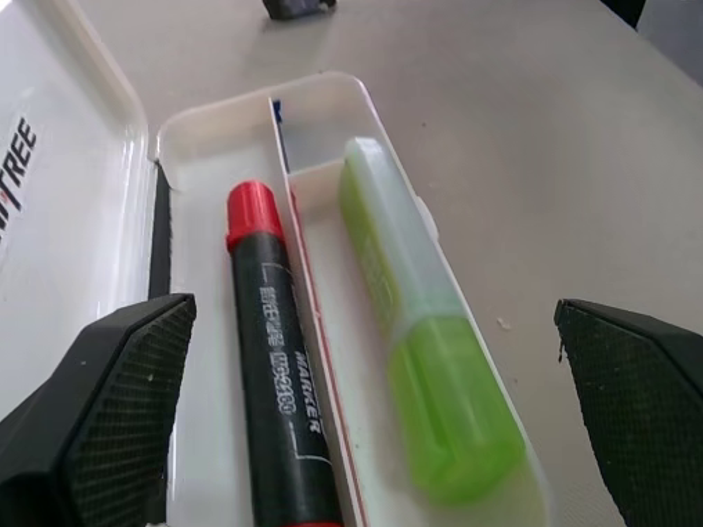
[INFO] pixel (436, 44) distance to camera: 283 millimetres
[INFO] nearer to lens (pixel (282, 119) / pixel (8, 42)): pixel (8, 42)
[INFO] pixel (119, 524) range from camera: 66 millimetres
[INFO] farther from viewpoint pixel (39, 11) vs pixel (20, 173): pixel (39, 11)
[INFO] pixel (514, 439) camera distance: 116 millimetres
